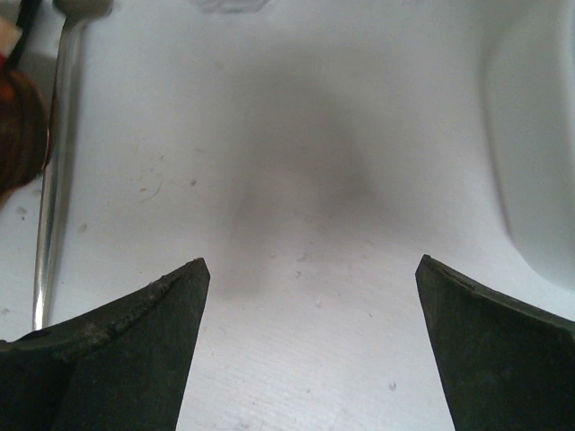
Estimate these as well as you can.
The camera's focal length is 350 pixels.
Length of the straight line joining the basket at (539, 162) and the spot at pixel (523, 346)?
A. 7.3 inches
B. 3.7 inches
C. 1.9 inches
B
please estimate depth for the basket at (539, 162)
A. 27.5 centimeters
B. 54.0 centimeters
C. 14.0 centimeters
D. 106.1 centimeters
C
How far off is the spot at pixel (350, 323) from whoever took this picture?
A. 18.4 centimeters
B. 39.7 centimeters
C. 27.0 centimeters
A
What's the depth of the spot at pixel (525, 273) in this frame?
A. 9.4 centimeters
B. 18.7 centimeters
B
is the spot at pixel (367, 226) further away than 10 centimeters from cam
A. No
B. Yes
B
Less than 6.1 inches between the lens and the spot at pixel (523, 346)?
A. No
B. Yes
B
